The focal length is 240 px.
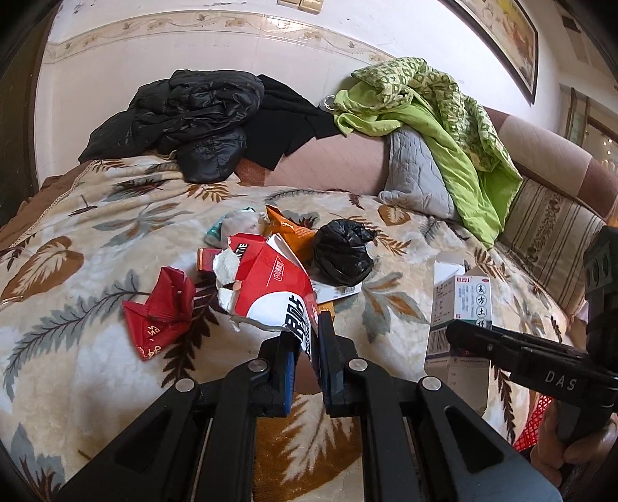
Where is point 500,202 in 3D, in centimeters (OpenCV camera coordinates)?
(71.5, -20.2, 65.0)

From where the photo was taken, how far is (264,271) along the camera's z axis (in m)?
0.107

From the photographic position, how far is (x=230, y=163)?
1.691ft

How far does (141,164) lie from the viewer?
1.427ft

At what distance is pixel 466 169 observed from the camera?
0.628 m

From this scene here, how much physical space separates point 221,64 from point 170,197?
59.9 cm

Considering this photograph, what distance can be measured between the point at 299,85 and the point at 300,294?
3.016 ft

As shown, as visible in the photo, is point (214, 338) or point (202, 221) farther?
point (202, 221)

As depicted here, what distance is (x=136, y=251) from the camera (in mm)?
228

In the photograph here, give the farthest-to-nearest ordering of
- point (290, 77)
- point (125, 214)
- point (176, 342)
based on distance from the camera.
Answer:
1. point (290, 77)
2. point (125, 214)
3. point (176, 342)

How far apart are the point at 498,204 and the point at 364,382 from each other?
3.078 ft

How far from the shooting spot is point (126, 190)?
0.360 meters

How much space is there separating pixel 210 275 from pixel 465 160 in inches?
32.24

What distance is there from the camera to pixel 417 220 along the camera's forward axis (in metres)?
0.627

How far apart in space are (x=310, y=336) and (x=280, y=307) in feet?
0.067

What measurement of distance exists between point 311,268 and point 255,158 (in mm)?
445

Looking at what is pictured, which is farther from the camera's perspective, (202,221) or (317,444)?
(202,221)

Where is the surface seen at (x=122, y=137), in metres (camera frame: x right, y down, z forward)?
(-0.473, -0.307, 0.409)

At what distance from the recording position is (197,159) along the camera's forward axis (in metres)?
0.468

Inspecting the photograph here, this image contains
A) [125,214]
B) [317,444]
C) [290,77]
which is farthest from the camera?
[290,77]

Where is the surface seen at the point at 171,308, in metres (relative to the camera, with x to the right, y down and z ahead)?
(-0.119, 0.045, 0.180)

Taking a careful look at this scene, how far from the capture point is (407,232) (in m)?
0.512

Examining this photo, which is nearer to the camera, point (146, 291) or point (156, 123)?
point (146, 291)
